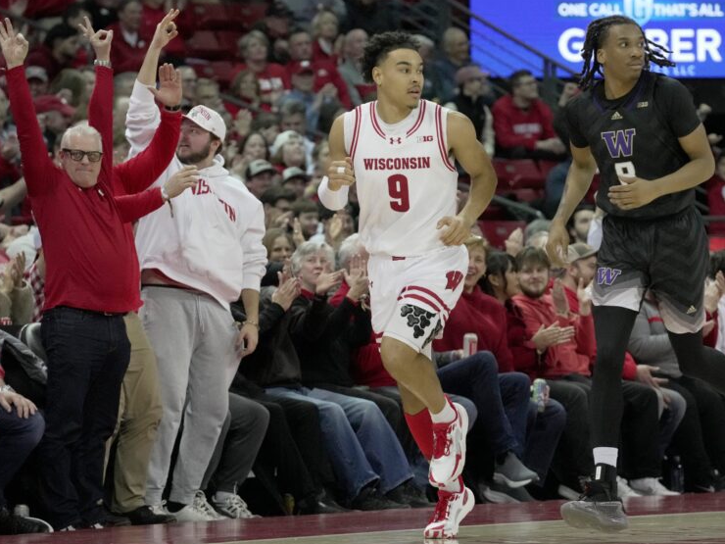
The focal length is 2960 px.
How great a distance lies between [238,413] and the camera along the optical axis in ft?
52.1

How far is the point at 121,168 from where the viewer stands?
15501 millimetres

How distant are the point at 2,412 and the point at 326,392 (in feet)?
11.9

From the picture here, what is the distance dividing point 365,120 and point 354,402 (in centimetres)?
416

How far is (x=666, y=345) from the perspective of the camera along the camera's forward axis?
68.0 feet

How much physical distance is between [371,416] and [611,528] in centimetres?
524

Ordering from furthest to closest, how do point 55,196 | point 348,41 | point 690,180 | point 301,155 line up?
1. point 348,41
2. point 301,155
3. point 55,196
4. point 690,180

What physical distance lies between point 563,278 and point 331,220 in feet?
5.60

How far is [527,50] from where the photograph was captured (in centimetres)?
3387

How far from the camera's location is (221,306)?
15.6 meters

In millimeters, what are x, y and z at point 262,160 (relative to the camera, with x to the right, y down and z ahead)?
(-763, -849, 22469)

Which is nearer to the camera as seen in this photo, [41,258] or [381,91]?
[381,91]

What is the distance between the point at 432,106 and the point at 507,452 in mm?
5187

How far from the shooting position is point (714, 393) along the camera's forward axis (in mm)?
21015

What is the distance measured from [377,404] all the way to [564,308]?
8.78 ft

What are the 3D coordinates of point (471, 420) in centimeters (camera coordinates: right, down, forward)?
(63, 86, 1711)

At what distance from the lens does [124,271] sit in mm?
14204

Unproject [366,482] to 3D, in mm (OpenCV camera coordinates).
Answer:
(24, 1158, 16250)

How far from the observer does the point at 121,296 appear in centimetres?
1416

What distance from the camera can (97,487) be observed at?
1419 cm

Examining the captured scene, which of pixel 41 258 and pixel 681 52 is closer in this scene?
pixel 41 258

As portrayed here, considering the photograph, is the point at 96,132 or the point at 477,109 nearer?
the point at 96,132

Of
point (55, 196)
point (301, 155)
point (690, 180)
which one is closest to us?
point (690, 180)
